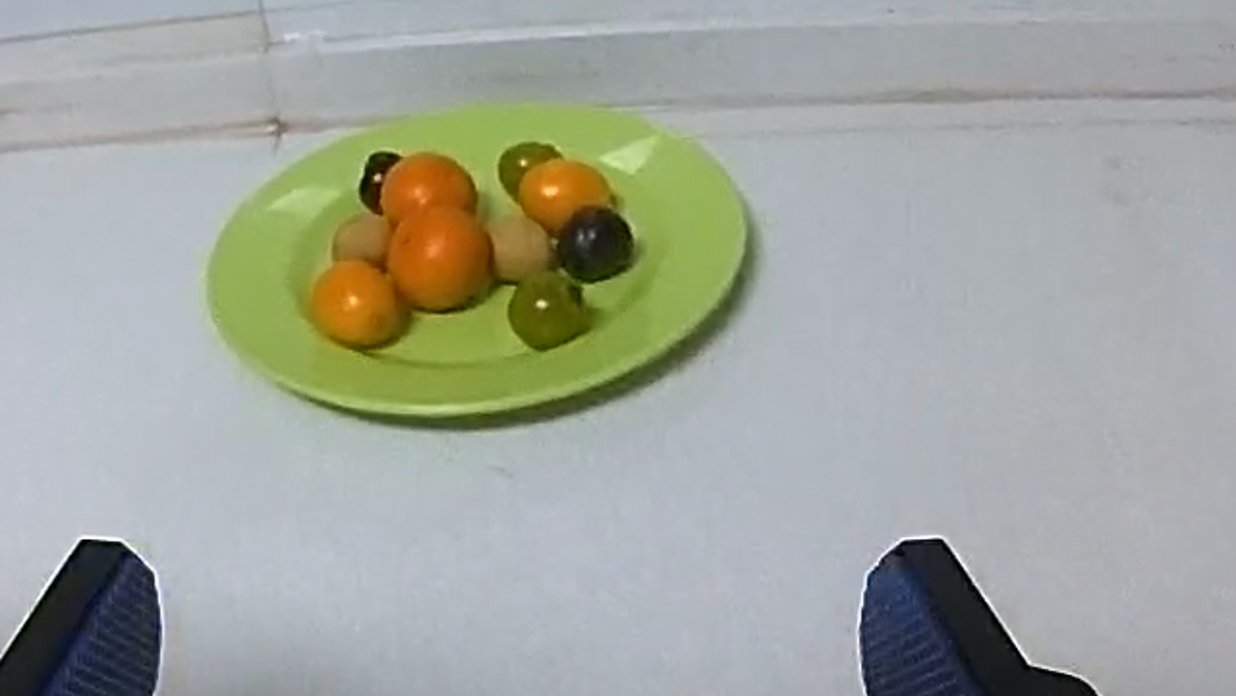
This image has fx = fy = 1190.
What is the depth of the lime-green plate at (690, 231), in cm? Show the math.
Real span ≈ 21.8 cm
Opposite edges: (211, 261), (742, 261)
Span in the image = 742 − 211 = 531 px
Distance = focal length × real span / span in the image = 1190 × 21.8 / 531 = 48.9 cm
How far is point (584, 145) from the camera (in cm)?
54.7
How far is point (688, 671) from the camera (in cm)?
31.8
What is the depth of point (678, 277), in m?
0.454
